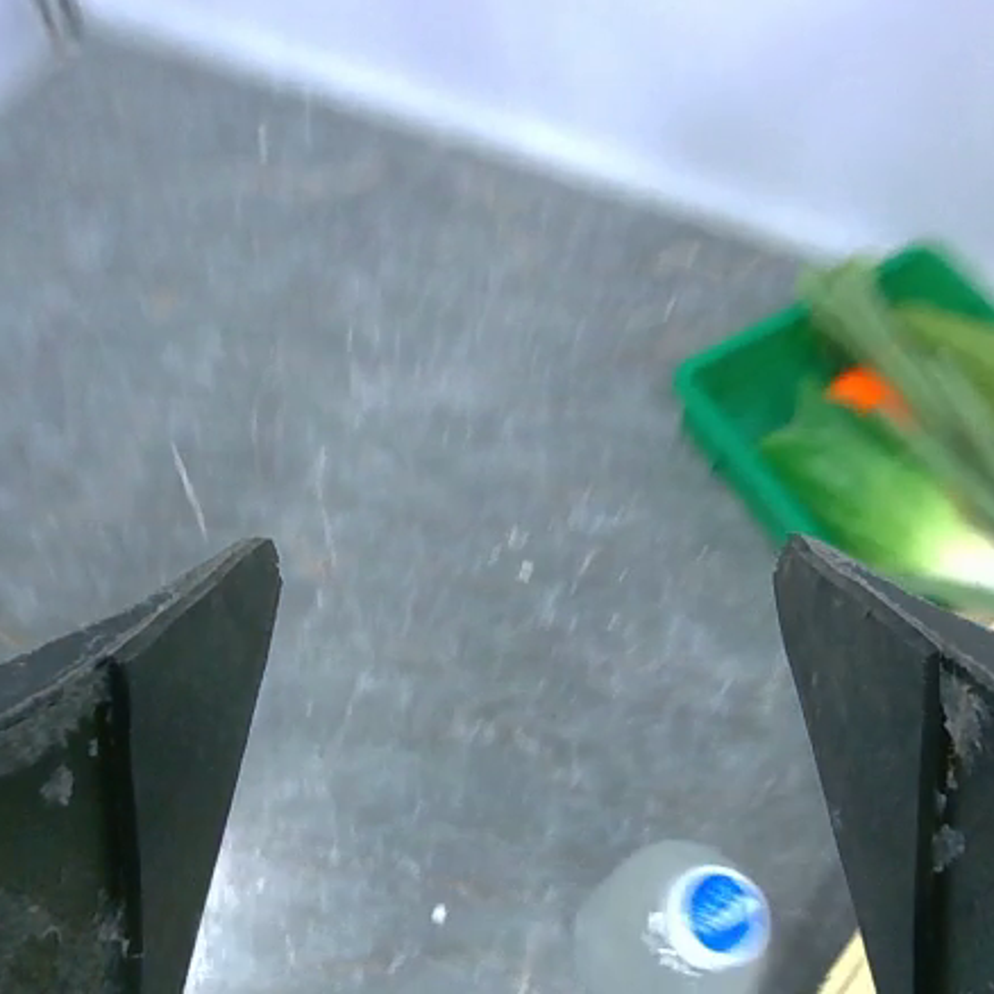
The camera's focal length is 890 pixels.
So is the lid left of the fingers, or right of them?
(A) left (B) right
B
